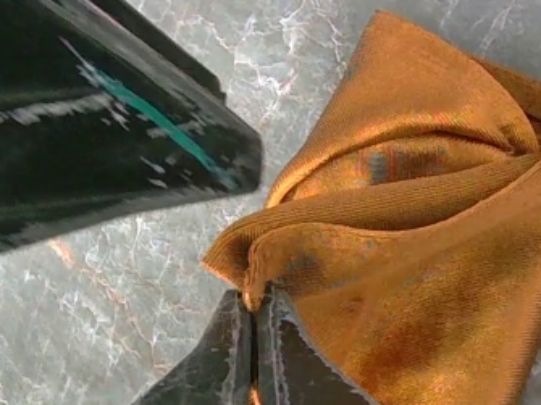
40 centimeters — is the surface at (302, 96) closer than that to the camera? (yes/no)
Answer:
yes
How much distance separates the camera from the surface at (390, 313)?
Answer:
15.7 centimeters
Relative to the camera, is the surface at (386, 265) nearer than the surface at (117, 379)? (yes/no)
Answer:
yes
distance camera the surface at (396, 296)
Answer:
15.5 centimeters
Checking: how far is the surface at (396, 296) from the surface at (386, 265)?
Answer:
1.0 centimeters
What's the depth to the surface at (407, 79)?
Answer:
17.0 centimeters
